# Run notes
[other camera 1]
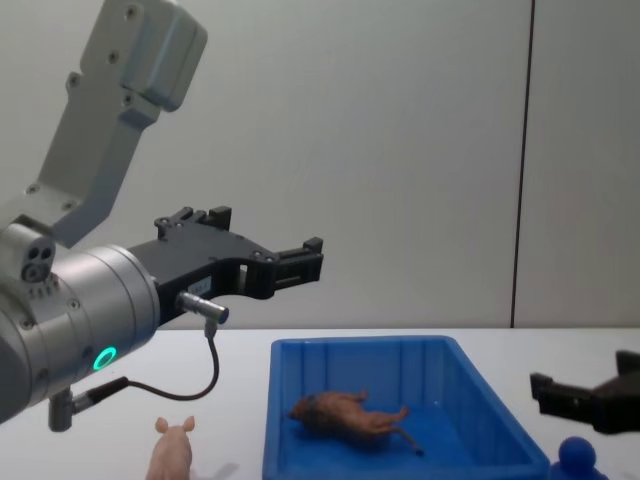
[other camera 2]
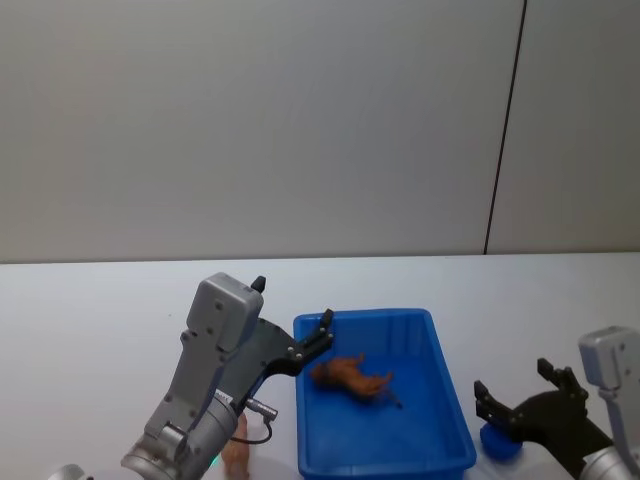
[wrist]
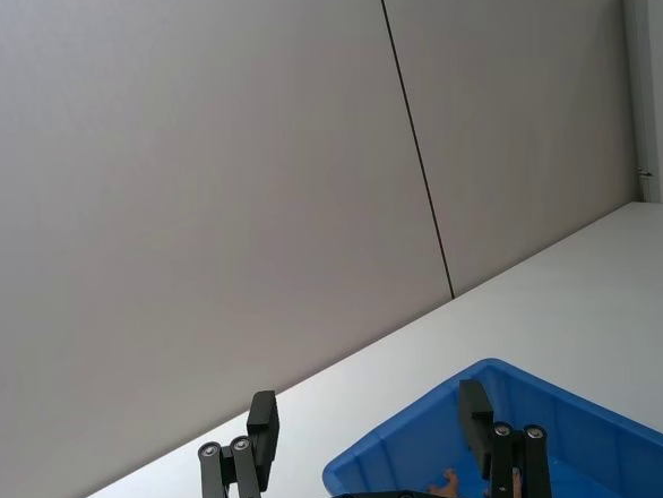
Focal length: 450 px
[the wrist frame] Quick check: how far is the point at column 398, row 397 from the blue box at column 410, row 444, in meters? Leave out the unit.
0.136
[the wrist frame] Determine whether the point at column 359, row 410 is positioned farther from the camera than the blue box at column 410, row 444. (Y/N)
Y
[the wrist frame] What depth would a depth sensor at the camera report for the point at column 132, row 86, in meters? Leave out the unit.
0.442
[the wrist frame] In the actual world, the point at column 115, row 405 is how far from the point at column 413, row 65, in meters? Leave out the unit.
0.533
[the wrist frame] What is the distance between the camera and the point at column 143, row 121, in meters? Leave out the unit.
0.450
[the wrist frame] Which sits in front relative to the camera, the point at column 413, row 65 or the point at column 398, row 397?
point at column 398, row 397
